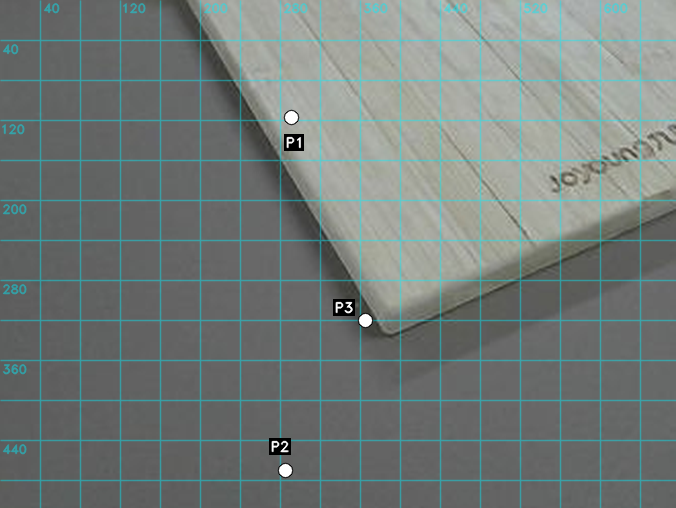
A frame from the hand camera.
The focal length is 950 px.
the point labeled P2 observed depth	13.0 inches
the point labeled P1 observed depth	16.3 inches
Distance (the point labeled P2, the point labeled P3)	2.6 inches
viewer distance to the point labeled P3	14.4 inches
